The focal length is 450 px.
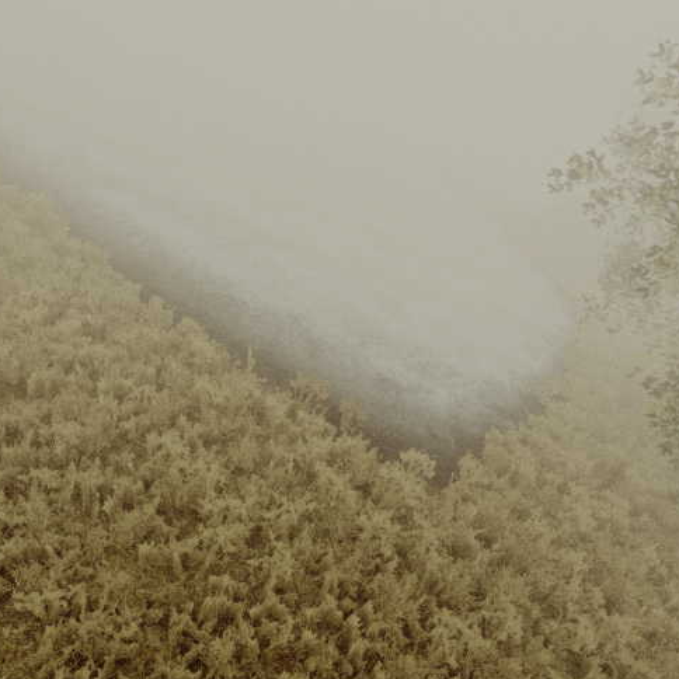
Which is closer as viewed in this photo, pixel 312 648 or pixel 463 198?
pixel 312 648

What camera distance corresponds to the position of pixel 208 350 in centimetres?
775

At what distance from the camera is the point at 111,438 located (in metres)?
5.75

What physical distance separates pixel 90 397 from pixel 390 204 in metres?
26.0

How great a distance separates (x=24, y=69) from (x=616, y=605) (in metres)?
34.2

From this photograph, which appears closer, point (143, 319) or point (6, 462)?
point (6, 462)

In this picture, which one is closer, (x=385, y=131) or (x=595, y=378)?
(x=595, y=378)

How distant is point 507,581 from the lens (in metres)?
5.28

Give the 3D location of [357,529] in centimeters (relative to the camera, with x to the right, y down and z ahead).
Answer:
(23, 256, 587)

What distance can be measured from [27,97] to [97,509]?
22.7m

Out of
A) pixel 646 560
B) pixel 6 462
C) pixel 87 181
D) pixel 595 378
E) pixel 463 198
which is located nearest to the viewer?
pixel 6 462

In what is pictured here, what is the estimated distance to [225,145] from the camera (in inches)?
1079

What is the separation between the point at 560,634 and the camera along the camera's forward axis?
5193mm

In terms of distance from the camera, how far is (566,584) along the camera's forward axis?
569 centimetres

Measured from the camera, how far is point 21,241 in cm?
898

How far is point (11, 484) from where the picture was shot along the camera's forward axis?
192 inches

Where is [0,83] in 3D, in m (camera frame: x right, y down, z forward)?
(-15.08, -11.33, 20.80)

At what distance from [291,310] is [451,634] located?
7.91 m

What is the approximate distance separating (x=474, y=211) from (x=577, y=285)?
53.0ft

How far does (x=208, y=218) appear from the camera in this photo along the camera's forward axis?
49.0 ft

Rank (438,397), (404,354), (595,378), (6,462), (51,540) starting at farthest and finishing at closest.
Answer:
1. (595,378)
2. (404,354)
3. (438,397)
4. (6,462)
5. (51,540)

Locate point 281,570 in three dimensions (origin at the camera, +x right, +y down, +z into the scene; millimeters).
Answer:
(-618, 2450, 4603)
